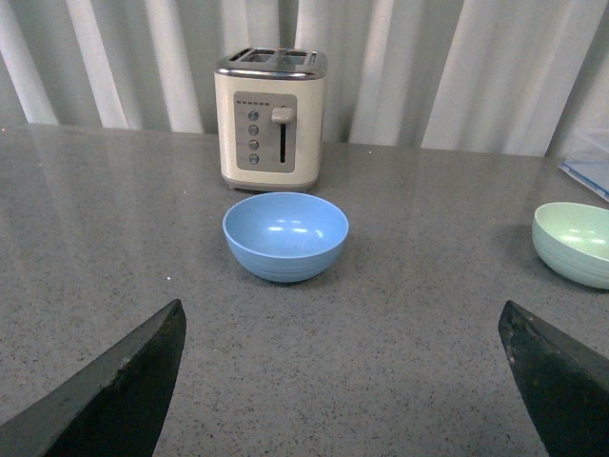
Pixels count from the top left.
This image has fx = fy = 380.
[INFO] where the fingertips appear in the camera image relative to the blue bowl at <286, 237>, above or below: below
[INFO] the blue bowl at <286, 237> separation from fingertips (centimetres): 36.4
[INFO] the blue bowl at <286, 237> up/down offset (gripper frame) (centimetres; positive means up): -16.6
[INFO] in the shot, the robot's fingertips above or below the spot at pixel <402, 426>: above
